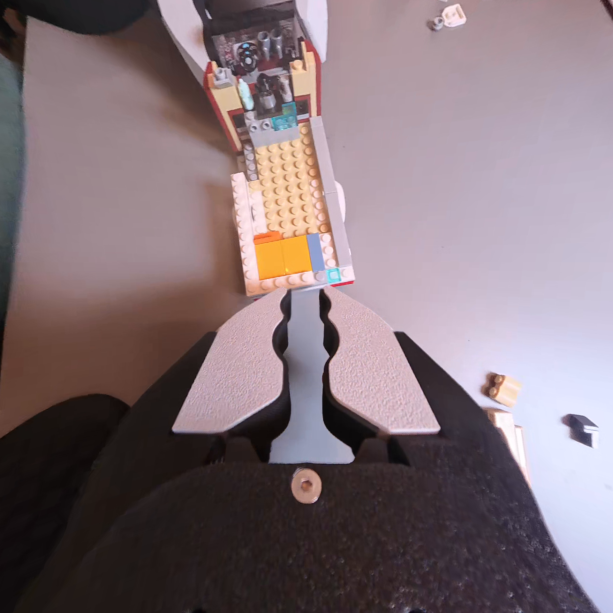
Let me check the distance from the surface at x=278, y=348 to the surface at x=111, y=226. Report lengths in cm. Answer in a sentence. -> The segment joining the surface at x=278, y=348 and the surface at x=111, y=226 has a length of 18.9 centimeters.
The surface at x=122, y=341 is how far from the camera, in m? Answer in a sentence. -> Along the camera's viewing axis, the surface at x=122, y=341 is 0.183 meters out.
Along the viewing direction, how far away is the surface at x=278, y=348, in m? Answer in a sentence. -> Relative to the camera, the surface at x=278, y=348 sits at a depth of 0.096 meters.
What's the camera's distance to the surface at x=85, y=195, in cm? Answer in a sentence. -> The surface at x=85, y=195 has a depth from the camera of 20.3 centimeters.
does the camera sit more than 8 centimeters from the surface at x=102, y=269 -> yes
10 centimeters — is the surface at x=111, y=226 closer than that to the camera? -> no
